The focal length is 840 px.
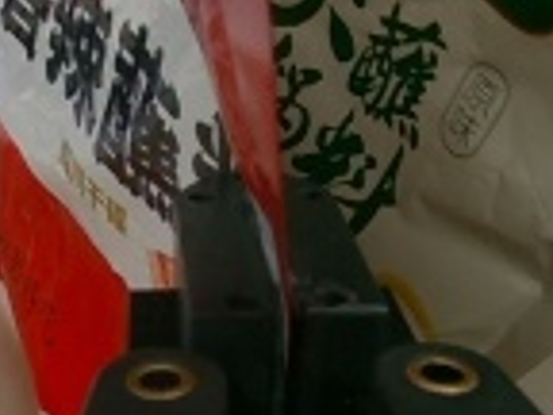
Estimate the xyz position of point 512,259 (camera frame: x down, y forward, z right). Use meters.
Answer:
(0.009, 0.145, 0.039)

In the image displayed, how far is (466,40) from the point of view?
5.43 inches

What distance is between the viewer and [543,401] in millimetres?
155

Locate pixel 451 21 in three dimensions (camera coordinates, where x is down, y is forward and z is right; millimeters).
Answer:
(-30, 139, 28)

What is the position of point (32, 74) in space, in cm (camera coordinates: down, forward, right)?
(-2.6, 16.1, -4.9)

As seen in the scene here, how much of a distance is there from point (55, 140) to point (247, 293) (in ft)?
0.300

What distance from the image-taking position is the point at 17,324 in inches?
8.19

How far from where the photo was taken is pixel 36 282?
0.606 feet

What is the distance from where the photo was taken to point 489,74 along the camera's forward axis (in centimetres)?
13.7

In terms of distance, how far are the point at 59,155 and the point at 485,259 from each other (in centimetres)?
8.1

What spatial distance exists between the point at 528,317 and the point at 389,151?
0.124ft

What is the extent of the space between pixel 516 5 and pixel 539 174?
2.7 cm

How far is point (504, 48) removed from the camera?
132mm

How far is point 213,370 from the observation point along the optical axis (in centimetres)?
7.2

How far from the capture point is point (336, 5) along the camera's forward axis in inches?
6.26

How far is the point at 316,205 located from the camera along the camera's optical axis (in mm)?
99
